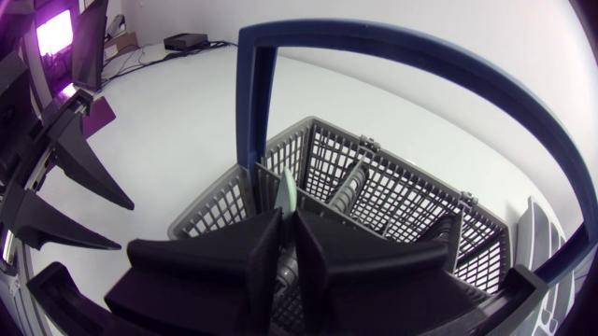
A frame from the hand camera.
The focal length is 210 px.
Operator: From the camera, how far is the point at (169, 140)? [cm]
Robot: 33.3
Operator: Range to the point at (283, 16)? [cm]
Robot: 58.5
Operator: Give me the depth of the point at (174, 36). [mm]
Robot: 797
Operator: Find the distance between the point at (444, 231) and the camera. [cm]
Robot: 13.3
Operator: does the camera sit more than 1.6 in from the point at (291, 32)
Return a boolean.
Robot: True
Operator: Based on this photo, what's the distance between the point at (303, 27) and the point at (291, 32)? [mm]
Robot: 5
